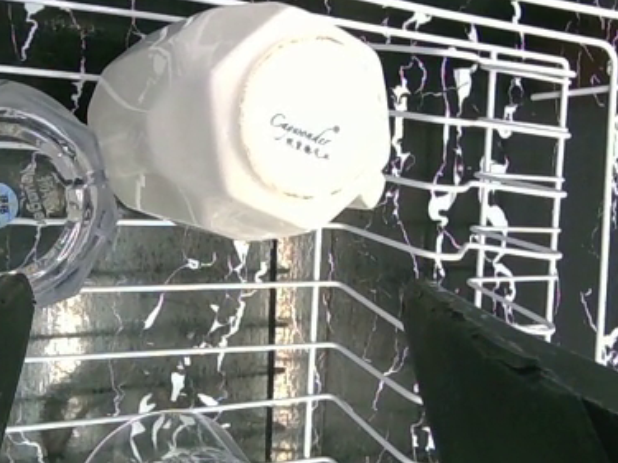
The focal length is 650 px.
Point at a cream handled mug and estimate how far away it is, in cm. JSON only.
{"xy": [243, 127], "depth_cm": 17.5}
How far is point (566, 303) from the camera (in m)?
0.428
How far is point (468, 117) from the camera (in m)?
0.386
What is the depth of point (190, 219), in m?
0.210
